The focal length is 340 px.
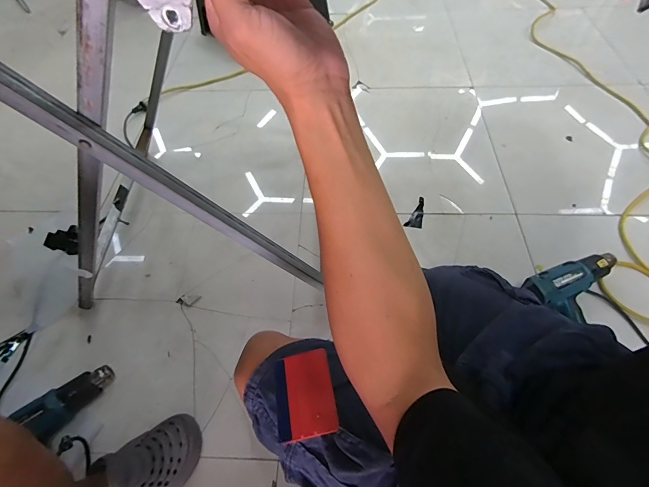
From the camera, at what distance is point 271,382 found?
44.3cm

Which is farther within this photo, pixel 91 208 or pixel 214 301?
pixel 214 301

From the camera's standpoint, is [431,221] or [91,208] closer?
[91,208]

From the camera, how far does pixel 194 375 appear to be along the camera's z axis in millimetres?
748

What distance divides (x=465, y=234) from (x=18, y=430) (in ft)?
3.04

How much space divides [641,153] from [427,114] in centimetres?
65.9

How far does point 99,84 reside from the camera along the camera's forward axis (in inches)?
14.34

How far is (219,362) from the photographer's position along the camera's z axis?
76.5 centimetres

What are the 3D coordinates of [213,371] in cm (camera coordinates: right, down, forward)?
(-24.3, 28.0, 75.1)

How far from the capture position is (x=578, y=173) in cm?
104.4

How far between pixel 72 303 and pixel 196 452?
1.645 feet

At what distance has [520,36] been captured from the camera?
136.8cm

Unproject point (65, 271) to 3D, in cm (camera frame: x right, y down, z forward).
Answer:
(-66.1, 7.2, 87.6)

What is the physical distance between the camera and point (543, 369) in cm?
42.6

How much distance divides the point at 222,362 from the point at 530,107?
127.4cm

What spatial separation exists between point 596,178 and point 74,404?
57.33 inches

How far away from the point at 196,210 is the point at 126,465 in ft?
1.55

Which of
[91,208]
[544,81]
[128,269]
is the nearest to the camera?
[91,208]

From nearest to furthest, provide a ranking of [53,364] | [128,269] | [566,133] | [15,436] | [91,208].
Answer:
1. [15,436]
2. [91,208]
3. [53,364]
4. [128,269]
5. [566,133]

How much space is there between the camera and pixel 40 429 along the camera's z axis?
643 mm

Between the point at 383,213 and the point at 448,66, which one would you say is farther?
the point at 448,66

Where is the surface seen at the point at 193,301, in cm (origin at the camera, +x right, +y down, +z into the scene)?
(-32.3, 14.4, 84.9)

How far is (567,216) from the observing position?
95.4 cm
